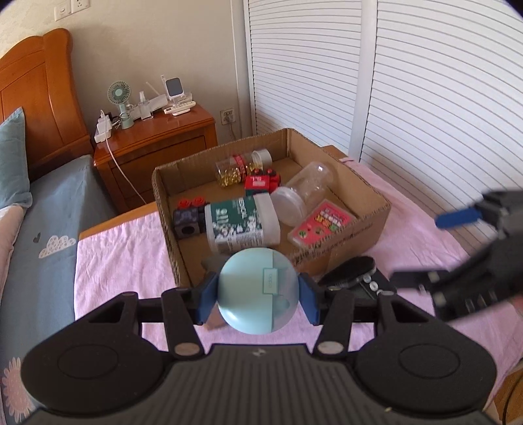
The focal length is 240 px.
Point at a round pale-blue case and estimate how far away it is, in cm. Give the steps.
Location: (258, 291)
Opposite edges: (258, 247), (258, 335)
Size in the image = 335 − 247 = 88 px
True size ≈ 5.4 cm
Depth = focal length × true size ÷ size in the image = 240 × 5.4 ÷ 88 = 14.7 cm
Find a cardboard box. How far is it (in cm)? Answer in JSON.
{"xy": [343, 252], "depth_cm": 26.7}
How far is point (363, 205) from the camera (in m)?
0.312
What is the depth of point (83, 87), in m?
0.774
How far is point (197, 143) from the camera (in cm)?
88.5
